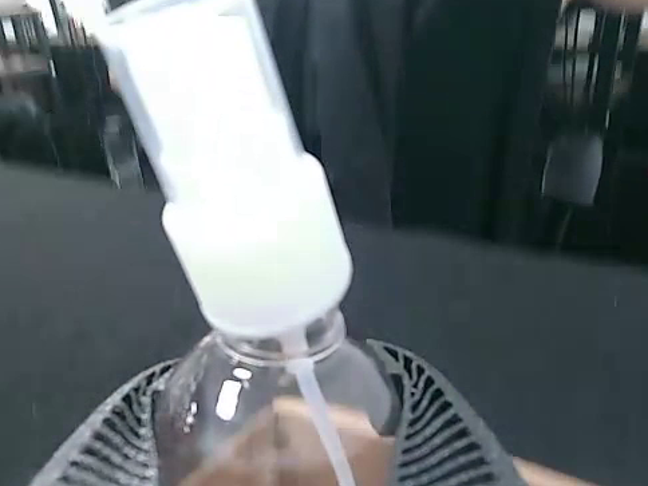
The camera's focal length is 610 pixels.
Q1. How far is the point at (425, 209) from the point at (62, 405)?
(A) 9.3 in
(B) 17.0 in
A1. (B) 17.0 in

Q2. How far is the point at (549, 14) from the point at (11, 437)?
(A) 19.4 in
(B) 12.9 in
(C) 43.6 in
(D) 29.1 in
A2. (A) 19.4 in

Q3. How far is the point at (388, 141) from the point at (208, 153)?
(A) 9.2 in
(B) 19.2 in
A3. (B) 19.2 in

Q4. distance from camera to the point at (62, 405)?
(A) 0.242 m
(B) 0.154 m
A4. (A) 0.242 m

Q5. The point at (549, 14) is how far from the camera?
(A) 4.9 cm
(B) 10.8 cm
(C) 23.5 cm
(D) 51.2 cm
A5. (D) 51.2 cm

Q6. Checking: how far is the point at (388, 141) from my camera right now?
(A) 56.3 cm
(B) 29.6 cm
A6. (A) 56.3 cm

